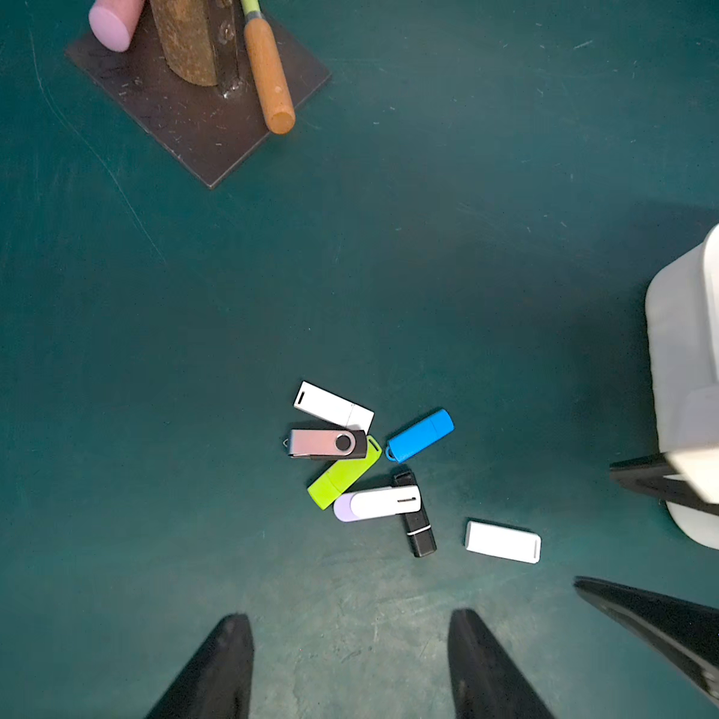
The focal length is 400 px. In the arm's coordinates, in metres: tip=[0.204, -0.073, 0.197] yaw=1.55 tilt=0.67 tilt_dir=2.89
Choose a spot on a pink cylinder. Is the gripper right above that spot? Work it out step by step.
Pink cylinder: pixel (115, 22)
Spot straight below the gripper: (307, 503)
Error right in the image: about -0.137 m
Error up in the image: about 0.304 m
Image right, in the arm's axes = (cos(yaw), sin(yaw)) = (cos(1.55), sin(1.55)) = (0.021, 1.000)
Image up, in the arm's axes = (-sin(yaw), cos(yaw)) = (-1.000, 0.021)
Move = error right * image right + error up * image up = -0.137 * (0.021, 1.000) + 0.304 * (-1.000, 0.021) = (-0.307, -0.131) m
Target = tip + move = (0.204, -0.073) + (-0.307, -0.131) = (-0.103, -0.204) m
Length of the move = sqrt((-0.307)^2 + (-0.131)^2) = 0.334 m
Lined up (within 0.02 m)? 0.334 >= 0.02, so no
